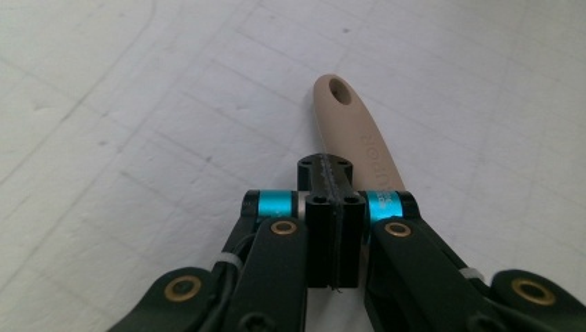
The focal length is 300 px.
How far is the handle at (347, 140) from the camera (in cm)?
10.2
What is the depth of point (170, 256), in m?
0.100
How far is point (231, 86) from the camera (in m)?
0.125
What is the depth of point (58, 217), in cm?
10.1
